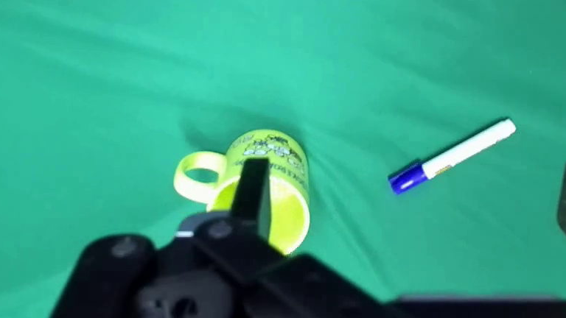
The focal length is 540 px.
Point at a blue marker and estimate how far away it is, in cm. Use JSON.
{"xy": [427, 169], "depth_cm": 53.4}
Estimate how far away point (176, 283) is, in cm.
11.0
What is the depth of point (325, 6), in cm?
48.7
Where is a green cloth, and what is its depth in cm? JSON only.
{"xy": [123, 2], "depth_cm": 48.4}
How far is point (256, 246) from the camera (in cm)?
11.0
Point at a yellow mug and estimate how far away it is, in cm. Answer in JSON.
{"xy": [260, 143], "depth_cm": 49.7}
